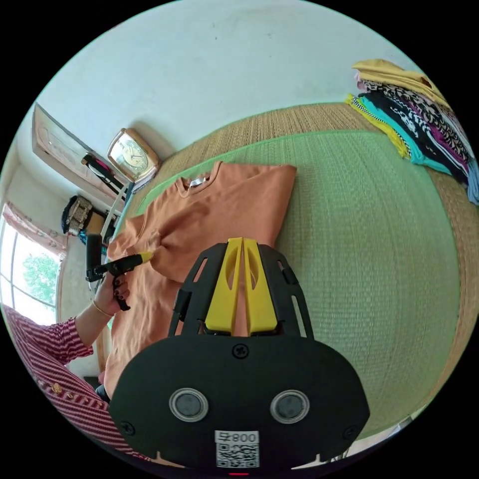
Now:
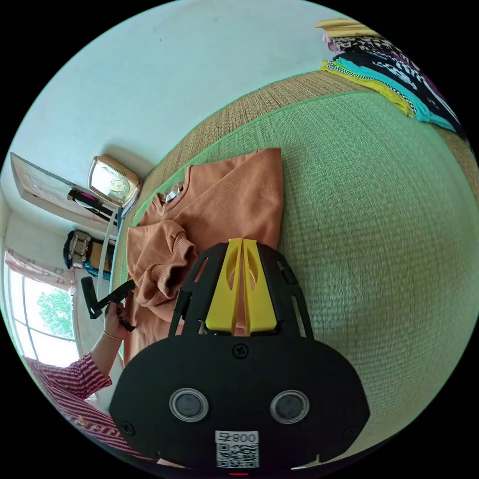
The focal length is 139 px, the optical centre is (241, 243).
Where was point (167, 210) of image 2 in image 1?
[191, 194]
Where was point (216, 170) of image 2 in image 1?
[244, 171]
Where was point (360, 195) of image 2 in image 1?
[343, 211]
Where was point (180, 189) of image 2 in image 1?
[207, 179]
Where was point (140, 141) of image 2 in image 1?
[169, 125]
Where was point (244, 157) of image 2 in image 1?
[268, 167]
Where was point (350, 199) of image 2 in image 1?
[336, 212]
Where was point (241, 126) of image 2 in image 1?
[268, 139]
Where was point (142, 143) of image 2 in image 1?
[171, 128]
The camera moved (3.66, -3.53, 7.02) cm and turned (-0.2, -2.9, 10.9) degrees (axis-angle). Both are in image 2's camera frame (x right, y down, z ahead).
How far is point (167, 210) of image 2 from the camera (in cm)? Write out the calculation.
Same point in image 1: (191, 194)
Lens distortion: too large to triangulate
Estimated depth ≈ 32.8 cm
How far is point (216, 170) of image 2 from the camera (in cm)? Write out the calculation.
Same point in image 1: (244, 171)
Lens distortion: too large to triangulate
Estimated depth ≈ 24.5 cm
